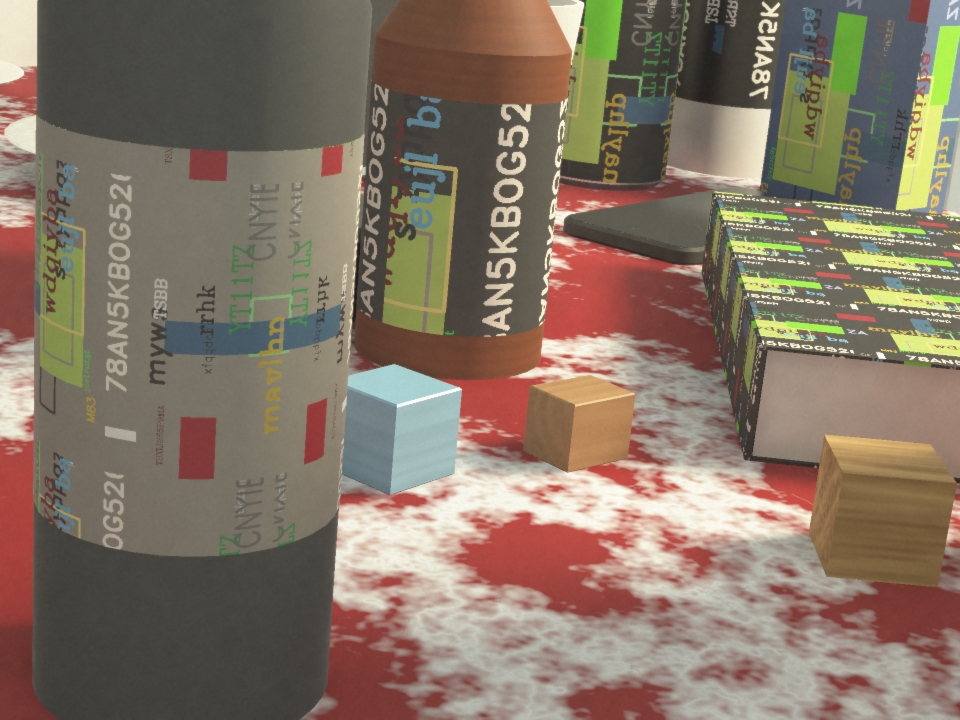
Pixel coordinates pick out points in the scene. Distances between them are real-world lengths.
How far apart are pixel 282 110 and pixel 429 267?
0.825 ft

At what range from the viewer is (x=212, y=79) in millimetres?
275

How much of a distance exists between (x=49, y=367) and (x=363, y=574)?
0.117 metres

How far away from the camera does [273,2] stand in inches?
10.82

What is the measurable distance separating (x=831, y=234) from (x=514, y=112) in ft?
0.585

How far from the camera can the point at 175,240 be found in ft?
0.926

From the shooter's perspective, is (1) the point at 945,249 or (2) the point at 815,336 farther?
(1) the point at 945,249

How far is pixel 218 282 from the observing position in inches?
11.24

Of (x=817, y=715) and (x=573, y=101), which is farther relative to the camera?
(x=573, y=101)

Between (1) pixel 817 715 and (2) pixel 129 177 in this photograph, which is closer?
(2) pixel 129 177

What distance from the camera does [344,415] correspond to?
0.322 m

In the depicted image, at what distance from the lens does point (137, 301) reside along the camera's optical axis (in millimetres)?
286

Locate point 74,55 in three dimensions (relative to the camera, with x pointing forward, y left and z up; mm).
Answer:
(279, 69, 52)

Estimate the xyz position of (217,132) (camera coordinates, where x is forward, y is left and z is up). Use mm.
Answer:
(278, 44, 38)

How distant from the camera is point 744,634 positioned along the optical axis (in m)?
0.380

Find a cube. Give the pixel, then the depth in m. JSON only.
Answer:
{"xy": [399, 429], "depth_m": 0.437}

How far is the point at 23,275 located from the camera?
0.617 metres

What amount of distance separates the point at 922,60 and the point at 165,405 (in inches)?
23.58
